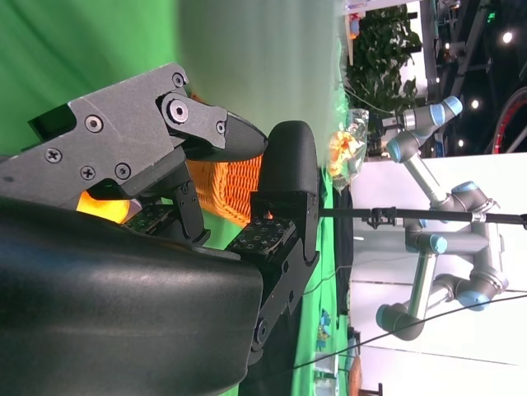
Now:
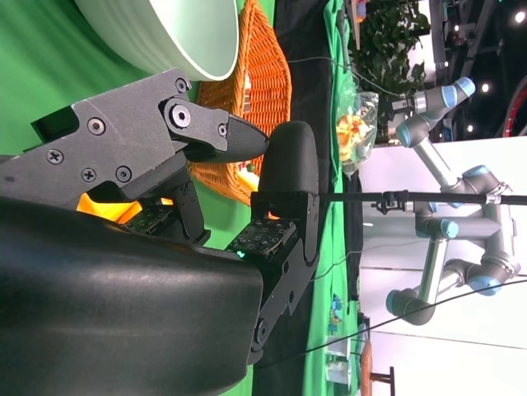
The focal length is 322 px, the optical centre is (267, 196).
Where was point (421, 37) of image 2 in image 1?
[412, 54]
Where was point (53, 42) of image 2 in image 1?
[41, 66]
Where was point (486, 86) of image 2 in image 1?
[476, 102]
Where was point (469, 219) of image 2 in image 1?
[458, 235]
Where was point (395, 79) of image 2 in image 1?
[387, 94]
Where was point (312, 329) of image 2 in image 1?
[300, 346]
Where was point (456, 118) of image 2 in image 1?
[447, 133]
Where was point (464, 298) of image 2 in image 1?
[453, 314]
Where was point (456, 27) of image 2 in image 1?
[447, 45]
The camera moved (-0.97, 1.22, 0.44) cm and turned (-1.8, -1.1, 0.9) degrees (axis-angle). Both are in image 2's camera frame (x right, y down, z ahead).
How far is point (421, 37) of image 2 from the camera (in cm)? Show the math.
In image 1: (412, 54)
Lens distortion: small
Without the rotation = (412, 54) rotated by (1.8, 1.1, -0.9) degrees = (419, 38)
Shift in x = 419 − 421 = -2 px, too small to triangulate
Depth by eye ≈ 406.8 cm
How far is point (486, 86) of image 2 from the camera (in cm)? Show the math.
In image 1: (476, 102)
Lens distortion: small
Without the rotation = (476, 102) rotated by (1.8, 1.1, -0.9) degrees = (485, 86)
Shift in x = 485 − 486 = -1 px, too small to triangulate
Depth by eye ≈ 432.8 cm
